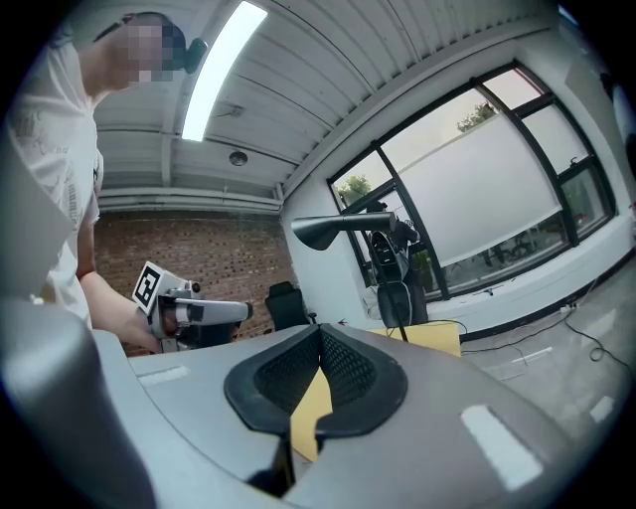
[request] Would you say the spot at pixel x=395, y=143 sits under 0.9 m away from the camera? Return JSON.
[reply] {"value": false}
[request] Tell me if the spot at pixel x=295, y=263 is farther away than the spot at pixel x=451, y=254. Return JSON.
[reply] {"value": true}
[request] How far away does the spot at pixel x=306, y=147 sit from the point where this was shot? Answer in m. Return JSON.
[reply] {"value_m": 1.92}
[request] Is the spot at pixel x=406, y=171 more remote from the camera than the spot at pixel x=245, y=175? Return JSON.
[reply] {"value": false}
